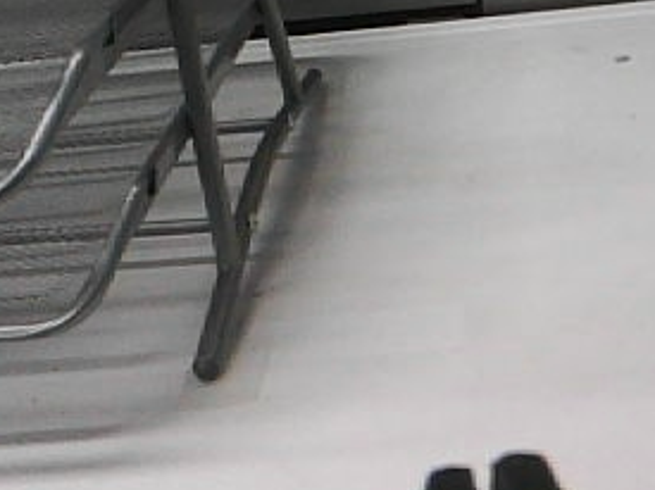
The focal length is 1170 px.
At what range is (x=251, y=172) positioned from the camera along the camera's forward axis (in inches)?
21.42

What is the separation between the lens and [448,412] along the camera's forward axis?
40.7cm

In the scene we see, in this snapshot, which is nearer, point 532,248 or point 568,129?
point 532,248

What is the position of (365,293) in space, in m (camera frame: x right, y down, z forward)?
(0.016, 0.020, 0.482)

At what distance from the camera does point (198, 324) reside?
1.584ft

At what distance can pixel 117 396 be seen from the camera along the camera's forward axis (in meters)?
0.45

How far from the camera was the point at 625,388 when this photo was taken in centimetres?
40.0

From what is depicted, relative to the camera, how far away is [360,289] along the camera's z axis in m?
0.48

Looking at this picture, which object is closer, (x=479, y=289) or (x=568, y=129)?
(x=479, y=289)

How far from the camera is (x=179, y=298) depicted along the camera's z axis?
504 millimetres

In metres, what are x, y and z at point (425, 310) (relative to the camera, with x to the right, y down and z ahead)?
(0.039, 0.026, 0.464)

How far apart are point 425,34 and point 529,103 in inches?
5.01

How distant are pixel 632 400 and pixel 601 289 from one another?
0.07 metres

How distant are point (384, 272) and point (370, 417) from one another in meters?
0.10

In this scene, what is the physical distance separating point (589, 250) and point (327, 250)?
0.12 metres

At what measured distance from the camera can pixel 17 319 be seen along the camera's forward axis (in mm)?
425

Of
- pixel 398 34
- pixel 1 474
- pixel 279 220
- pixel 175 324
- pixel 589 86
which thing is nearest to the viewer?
pixel 1 474

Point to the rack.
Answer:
(10, 93)
